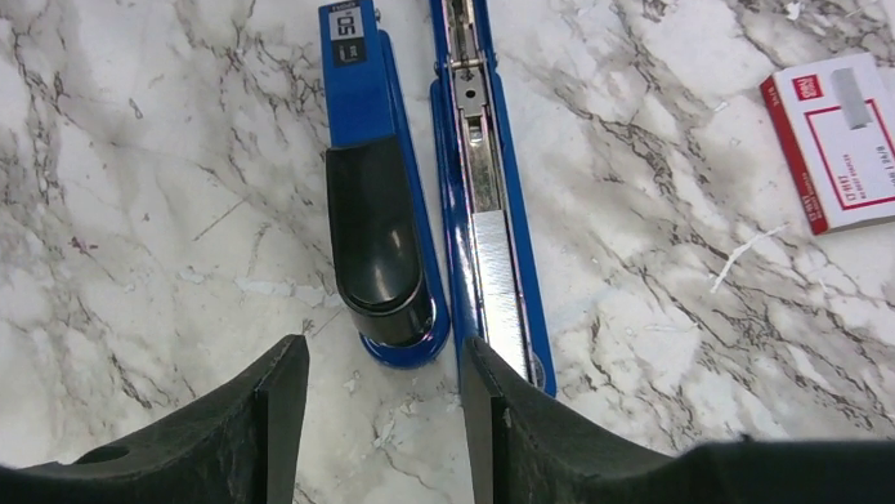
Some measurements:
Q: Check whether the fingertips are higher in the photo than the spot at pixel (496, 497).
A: yes
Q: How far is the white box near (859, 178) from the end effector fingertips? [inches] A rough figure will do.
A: 8
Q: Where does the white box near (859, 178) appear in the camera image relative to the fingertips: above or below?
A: above
